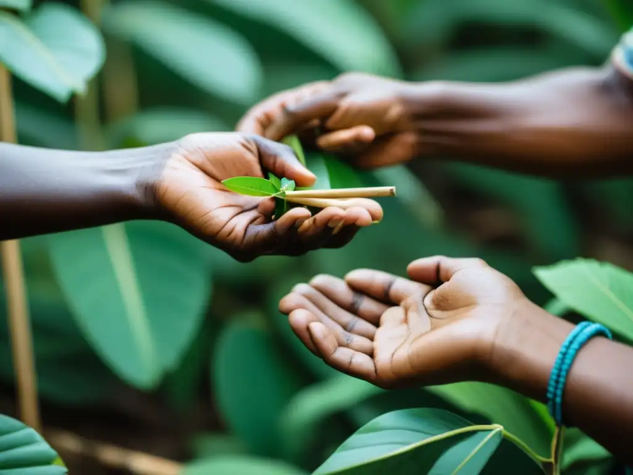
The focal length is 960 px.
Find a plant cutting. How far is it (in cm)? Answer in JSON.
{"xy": [306, 193], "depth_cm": 69.2}
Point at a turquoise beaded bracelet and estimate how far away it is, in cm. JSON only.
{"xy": [567, 362], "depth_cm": 61.1}
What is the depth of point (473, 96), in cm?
93.9
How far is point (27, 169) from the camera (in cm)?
71.5
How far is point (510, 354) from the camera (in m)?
0.620
